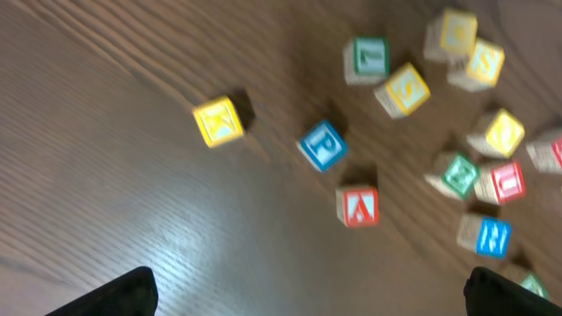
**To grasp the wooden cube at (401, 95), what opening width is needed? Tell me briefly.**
Best guess: 3.8 centimetres.

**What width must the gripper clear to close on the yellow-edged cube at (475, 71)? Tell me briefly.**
3.6 centimetres wide.

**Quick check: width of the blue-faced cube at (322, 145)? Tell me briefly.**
About 3.2 centimetres.

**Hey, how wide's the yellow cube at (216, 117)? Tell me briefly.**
Somewhere near 3.1 centimetres.

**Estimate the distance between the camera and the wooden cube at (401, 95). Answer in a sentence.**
Its depth is about 26.3 centimetres.

